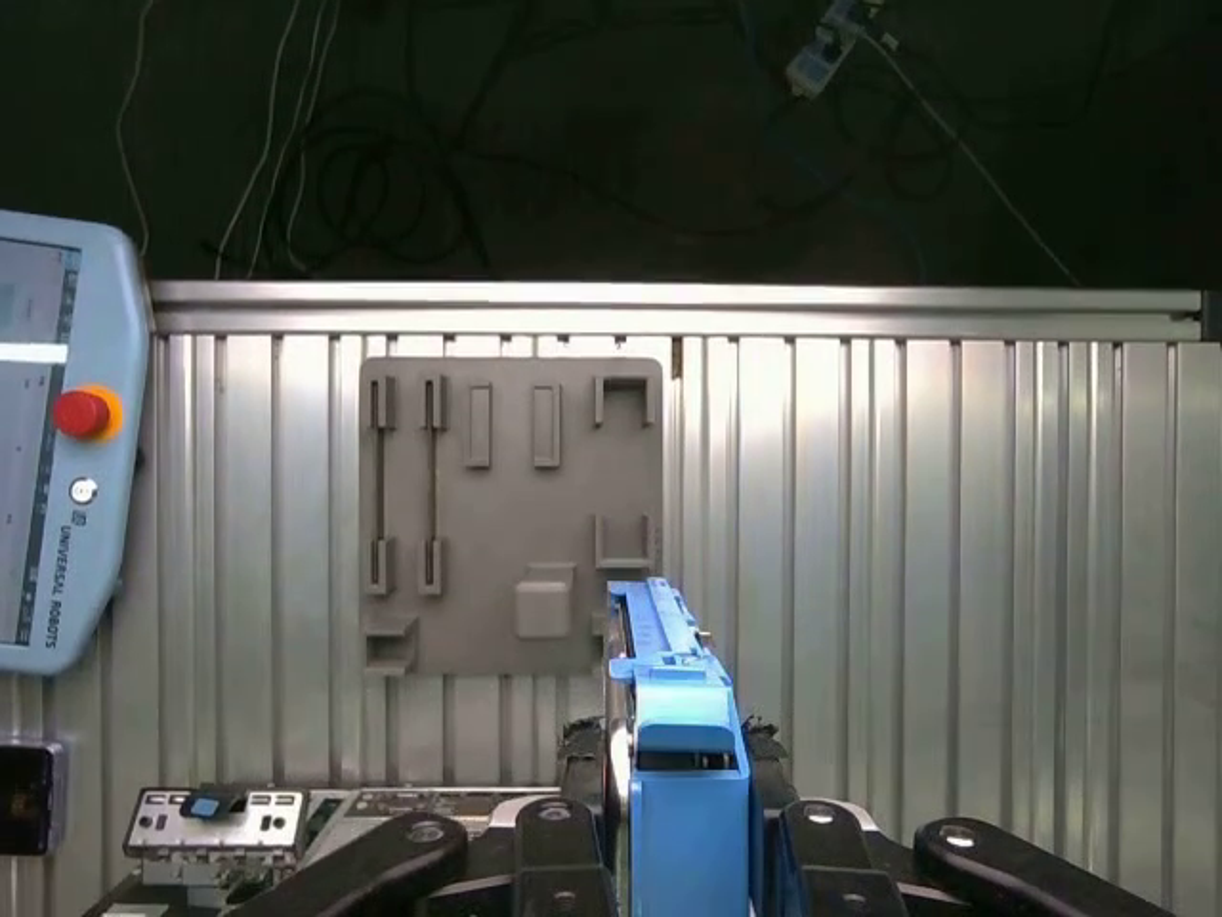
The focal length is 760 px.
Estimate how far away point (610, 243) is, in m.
1.364
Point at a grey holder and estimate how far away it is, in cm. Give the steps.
Position in the image: (510, 472)
Edge pixels: (511, 360), (511, 673)
Size in the image = 673 - 360 = 313 px
Actual size ≈ 21.7 cm
Depth = focal length · actual size / size in the image = 760 · 21.7 / 313 = 52.7 cm
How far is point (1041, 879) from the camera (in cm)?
9.7
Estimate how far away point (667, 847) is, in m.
0.129
